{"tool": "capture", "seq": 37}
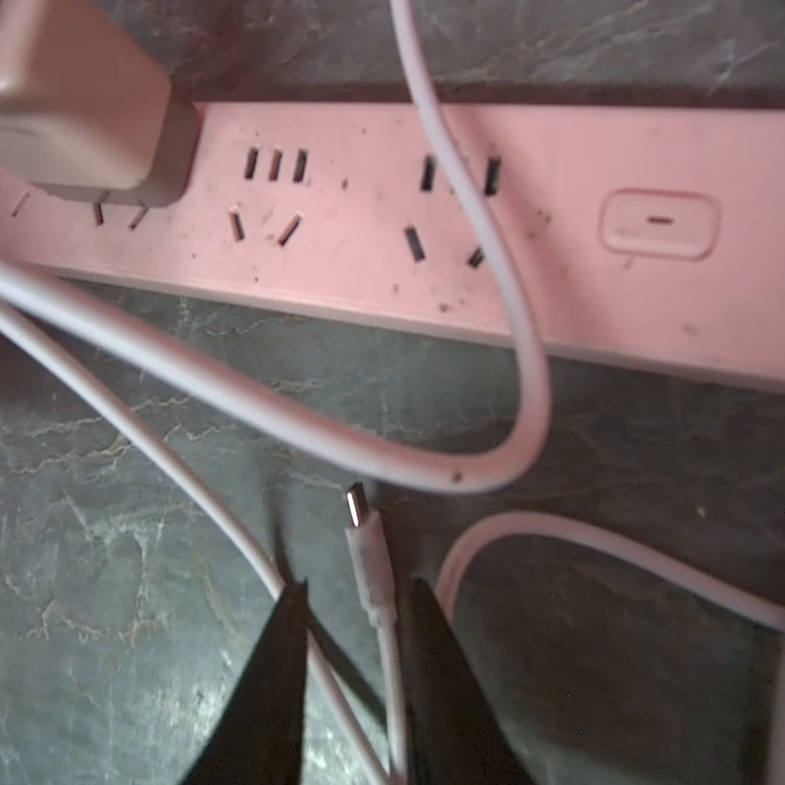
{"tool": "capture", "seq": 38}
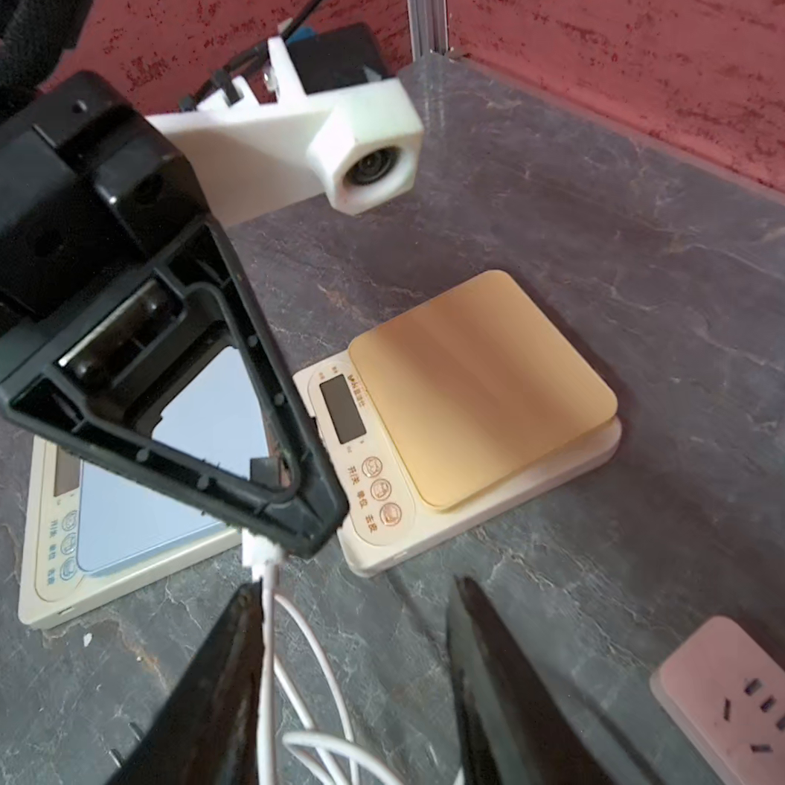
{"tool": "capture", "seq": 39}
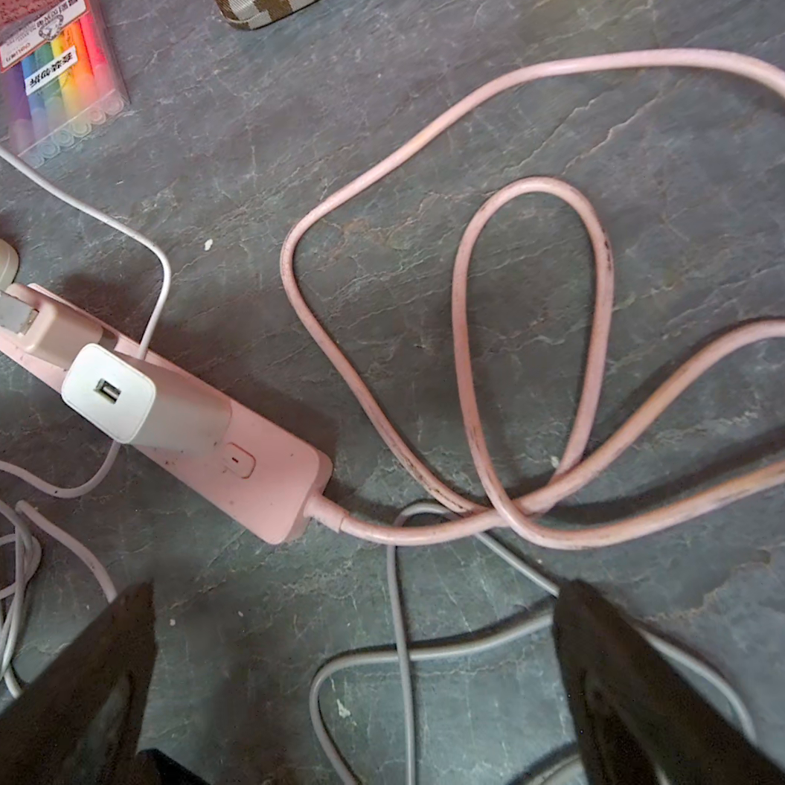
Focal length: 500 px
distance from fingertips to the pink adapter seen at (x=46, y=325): 216 mm
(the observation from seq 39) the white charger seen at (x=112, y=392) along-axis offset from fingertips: 109 mm
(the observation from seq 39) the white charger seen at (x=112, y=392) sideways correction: left by 97 mm
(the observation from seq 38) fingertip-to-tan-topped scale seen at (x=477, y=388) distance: 223 mm
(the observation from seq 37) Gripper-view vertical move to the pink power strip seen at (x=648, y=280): up
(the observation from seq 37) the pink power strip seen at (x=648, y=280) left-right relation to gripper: right
